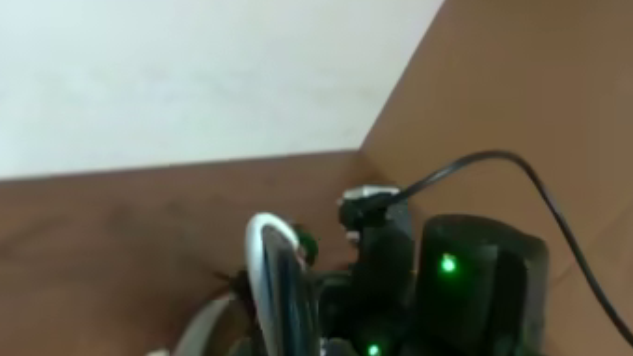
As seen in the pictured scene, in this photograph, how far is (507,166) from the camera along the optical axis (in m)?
0.952

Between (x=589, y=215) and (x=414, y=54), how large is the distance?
38.4 centimetres

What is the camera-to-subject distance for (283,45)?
825 millimetres

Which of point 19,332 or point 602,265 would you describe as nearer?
point 19,332

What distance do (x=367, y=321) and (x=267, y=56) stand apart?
50.3cm

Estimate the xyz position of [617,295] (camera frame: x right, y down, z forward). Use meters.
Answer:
(0.419, 0.163, 0.864)

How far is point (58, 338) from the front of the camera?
55.6cm

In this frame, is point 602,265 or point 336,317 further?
point 602,265

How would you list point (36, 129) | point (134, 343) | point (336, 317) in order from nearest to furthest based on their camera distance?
point (336, 317), point (134, 343), point (36, 129)

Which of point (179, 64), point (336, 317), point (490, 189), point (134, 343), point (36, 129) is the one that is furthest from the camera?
point (490, 189)

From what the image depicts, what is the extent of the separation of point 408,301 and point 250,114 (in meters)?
0.524

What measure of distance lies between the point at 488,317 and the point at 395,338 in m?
0.071

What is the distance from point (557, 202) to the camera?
908mm

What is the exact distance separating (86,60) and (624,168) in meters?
0.707

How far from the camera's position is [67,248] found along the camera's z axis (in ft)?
2.107

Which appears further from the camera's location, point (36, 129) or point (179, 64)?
point (179, 64)

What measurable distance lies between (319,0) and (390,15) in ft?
0.542

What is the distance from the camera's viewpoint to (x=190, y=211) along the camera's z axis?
2.576 ft

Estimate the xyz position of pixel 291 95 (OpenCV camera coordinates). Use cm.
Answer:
(-3.9, -12.5, 91.4)

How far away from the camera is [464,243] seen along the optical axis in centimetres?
33.3

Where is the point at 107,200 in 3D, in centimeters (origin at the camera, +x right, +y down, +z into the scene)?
(-25.5, 2.7, 72.7)

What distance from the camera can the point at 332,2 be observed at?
2.725 feet

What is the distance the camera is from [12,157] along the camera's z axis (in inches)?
26.03
